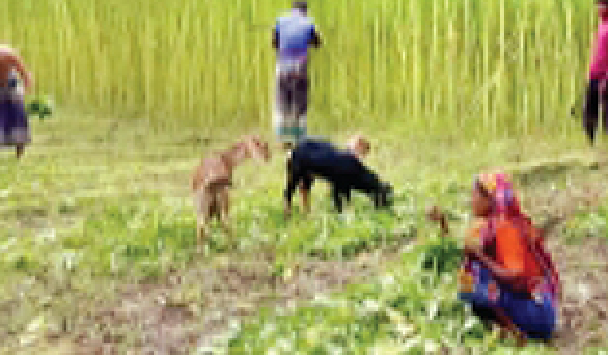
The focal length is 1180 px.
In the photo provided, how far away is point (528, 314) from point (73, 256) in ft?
11.4

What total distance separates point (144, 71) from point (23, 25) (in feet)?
10.8

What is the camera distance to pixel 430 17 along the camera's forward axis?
41.5ft

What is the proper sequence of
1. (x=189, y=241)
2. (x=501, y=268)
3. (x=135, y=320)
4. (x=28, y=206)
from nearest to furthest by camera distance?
1. (x=501, y=268)
2. (x=135, y=320)
3. (x=189, y=241)
4. (x=28, y=206)

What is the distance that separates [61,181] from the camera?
10751 mm

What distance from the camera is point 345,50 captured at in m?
13.5

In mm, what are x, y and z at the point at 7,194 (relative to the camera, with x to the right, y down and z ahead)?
(-2423, 136, 9970)

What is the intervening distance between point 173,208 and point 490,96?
4.26 metres

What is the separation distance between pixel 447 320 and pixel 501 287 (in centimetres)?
53

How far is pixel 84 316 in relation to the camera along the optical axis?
6648mm

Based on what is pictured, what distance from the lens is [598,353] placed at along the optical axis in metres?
5.06

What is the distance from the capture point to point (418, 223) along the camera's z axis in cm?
807

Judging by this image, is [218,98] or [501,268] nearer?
[501,268]

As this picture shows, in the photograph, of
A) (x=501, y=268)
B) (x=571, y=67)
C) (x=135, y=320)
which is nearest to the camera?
(x=501, y=268)

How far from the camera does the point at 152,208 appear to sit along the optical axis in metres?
9.11

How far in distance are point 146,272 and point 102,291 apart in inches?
14.7

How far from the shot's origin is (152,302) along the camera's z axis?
268 inches

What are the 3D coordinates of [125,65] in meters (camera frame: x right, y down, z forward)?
(-2.32, -1.47, 15.76)

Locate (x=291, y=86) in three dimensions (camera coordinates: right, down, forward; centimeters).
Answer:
(-12, -88, 1146)

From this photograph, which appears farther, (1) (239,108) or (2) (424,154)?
(1) (239,108)

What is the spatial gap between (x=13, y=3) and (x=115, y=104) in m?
3.39

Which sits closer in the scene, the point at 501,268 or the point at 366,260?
the point at 501,268

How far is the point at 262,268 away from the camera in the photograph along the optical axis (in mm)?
7341
